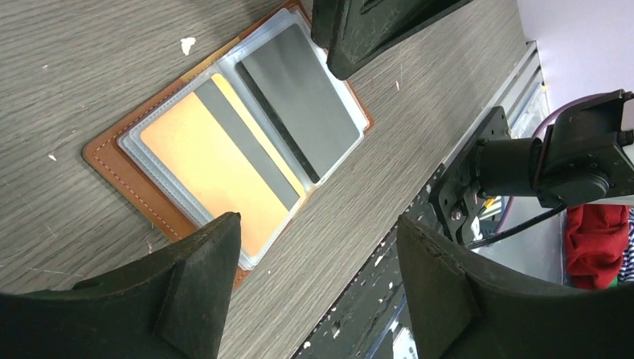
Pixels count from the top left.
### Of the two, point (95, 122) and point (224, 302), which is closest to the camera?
point (224, 302)

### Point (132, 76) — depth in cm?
roughly 16.4 cm

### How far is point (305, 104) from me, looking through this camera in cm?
roughly 21.4 cm

